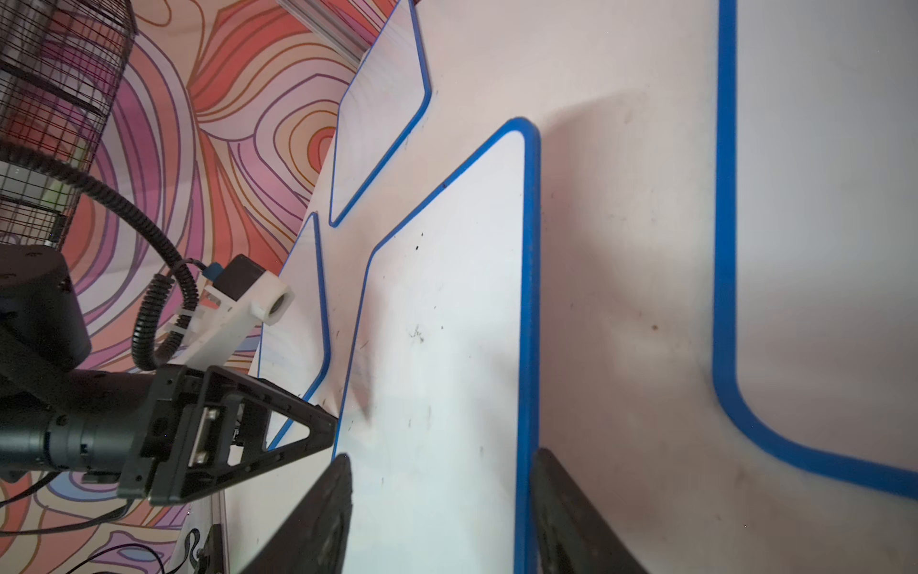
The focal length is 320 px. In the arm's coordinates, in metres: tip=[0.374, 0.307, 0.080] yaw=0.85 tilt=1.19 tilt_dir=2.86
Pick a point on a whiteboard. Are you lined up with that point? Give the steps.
Whiteboard: pixel (438, 427)
Going straight down, the gripper lands at: (559, 477)
Gap right in the picture ≈ -0.054 m
Gap up in the picture ≈ 0.022 m
Picture right, in the arm's axes = (cos(yaw), sin(yaw)) = (cos(0.85), sin(0.85)) = (0.660, 0.751)
Picture up, in the arm's axes = (-sin(yaw), cos(yaw)) = (-0.751, 0.660)
Move = gap right × picture right + gap up × picture up = -0.054 × (0.660, 0.751) + 0.022 × (-0.751, 0.660) = (-0.052, -0.026) m
New position = tip + move = (0.374, 0.307) + (-0.052, -0.026) = (0.322, 0.281) m
Distance to move = √((-0.052)² + (-0.026)²) = 0.058 m
Lined up (within 0.02 m)? 0.058 ≥ 0.02, so no
